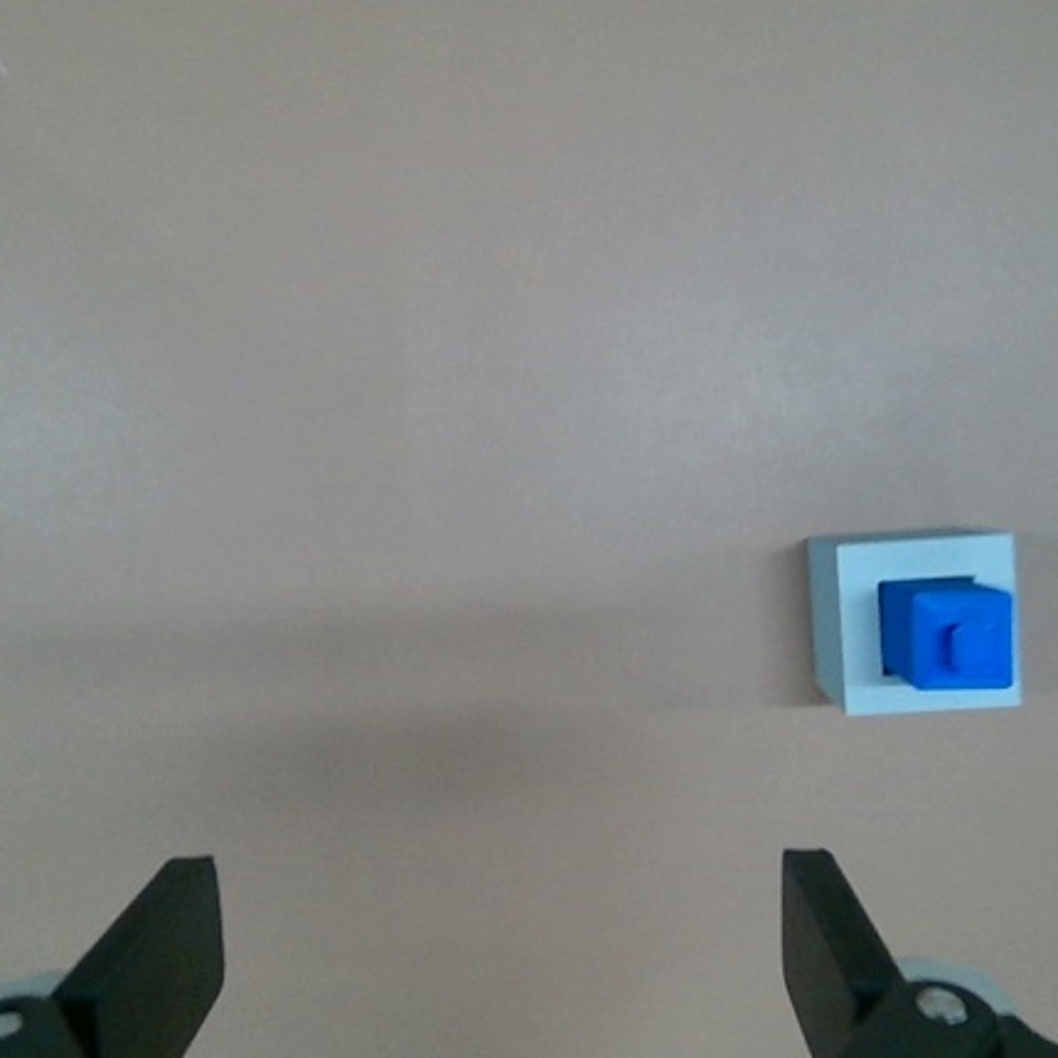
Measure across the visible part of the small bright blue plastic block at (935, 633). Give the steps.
Real size ≈ 6.3 cm
Edge pixels: (882, 633), (1012, 633)
Size in pixels = 1012 - 882 = 130 px
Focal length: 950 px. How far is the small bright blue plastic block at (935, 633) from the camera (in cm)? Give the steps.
Distance from the camera = focal length · real size / size in pixels = 950 · 6.3 / 130 = 46.0 cm
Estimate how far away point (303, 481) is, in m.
0.588
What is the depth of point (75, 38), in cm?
58.3
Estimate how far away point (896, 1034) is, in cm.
9.2
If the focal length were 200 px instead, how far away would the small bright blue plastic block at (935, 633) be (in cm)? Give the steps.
Distance from the camera = focal length · real size / size in pixels = 200 · 6.3 / 130 = 9.7 cm
